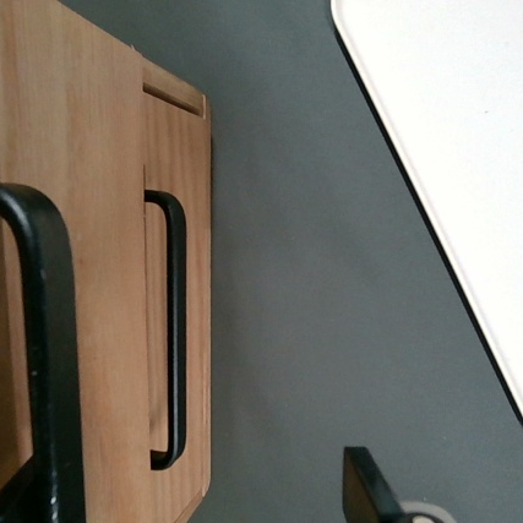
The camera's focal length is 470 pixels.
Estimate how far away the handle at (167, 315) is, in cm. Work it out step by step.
Physical size ≈ 16.8 cm
Edges: (164, 192), (171, 465)
Apparent size = √((171 - 164)² + (465 - 192)²) = 273 px
Depth = focal length · physical size / apparent size = 470 · 16.8 / 273 = 28.9 cm
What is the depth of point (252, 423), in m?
0.415
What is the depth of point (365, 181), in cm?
35.0
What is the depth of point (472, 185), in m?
0.326
